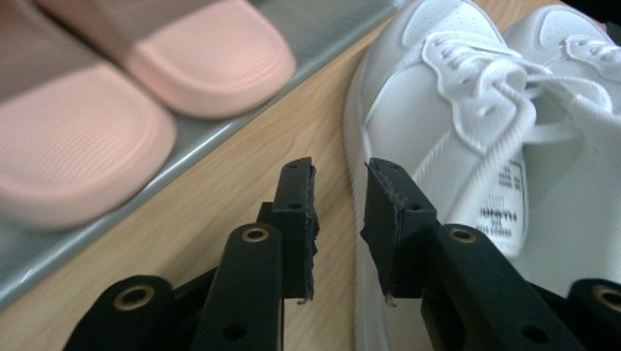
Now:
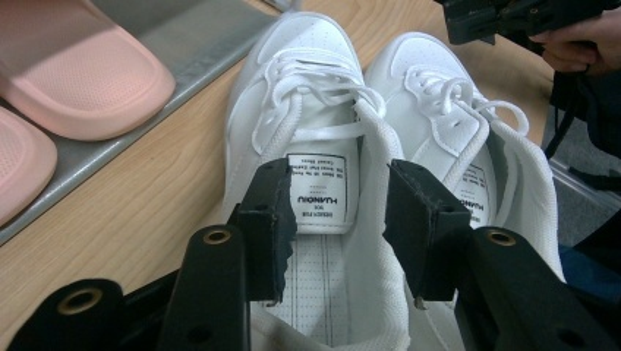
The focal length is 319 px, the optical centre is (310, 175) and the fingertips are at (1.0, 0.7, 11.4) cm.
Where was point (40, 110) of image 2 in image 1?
[161, 81]
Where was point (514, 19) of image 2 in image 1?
out of view
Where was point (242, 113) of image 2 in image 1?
[393, 100]
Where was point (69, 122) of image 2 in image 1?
[191, 96]
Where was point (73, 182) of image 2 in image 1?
[184, 164]
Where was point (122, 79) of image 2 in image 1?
[247, 52]
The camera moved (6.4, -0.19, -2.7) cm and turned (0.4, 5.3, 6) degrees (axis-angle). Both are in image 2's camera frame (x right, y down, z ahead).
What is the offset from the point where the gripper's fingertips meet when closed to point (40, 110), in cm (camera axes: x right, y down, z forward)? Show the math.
In image 1: (161, 81)
Lens distortion: small
With the camera's turn undone = (161, 81) rotated by (-0.4, -5.3, -6) degrees = (114, 97)
Shift in x = 114 - 40 = 74 px
Pixels from centre = 114 - 310 = -196 px
Depth = (focal length * move right - pixels from centre * move ahead) / shift = (319 * 6.4 - (-196) * (-2.7)) / 74 = (2041.6 - 529.2) / 74 = 1512.4 / 74 = 20.4 cm
Right of the camera: about -17.5 cm
Down from the camera: about -4.2 cm
Offset = (right, down, depth) - fingertips = (-17.5, -4.2, 20.4) - (1.0, 0.7, 11.4) = (-18.5, -4.9, 9.0) cm
Would closing now pinch that exact spot? no
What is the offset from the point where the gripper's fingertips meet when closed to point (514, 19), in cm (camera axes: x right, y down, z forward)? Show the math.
In image 1: out of view, so can't triangulate
Estimated depth: about 26.8 cm
Right of the camera: about 17.4 cm
Down from the camera: about -13.3 cm
Offset = (right, down, depth) - fingertips = (17.4, -13.3, 26.8) - (1.0, 0.7, 11.4) = (16.4, -14.0, 15.4) cm
Would closing now pinch that exact spot? no
